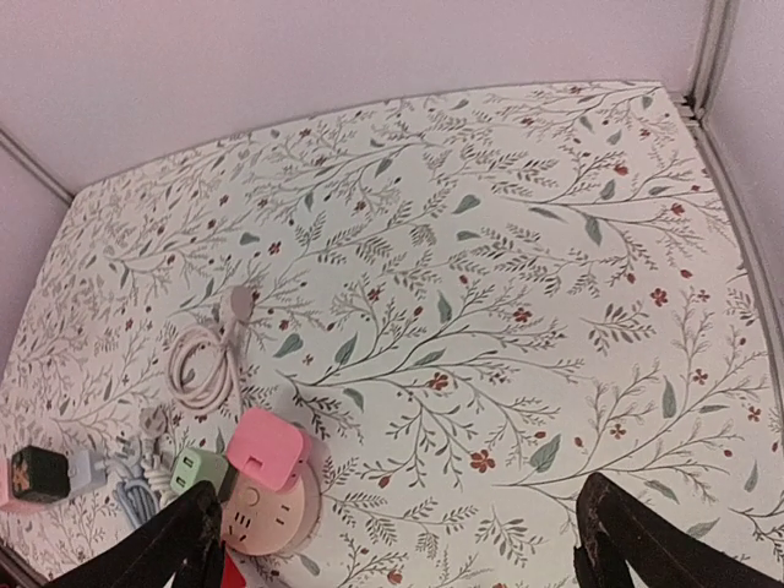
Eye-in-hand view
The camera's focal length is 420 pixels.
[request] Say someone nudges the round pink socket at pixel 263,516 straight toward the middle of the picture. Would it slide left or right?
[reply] right
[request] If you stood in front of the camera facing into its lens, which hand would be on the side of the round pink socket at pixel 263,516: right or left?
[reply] right
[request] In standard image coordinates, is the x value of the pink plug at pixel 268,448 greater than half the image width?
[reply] no
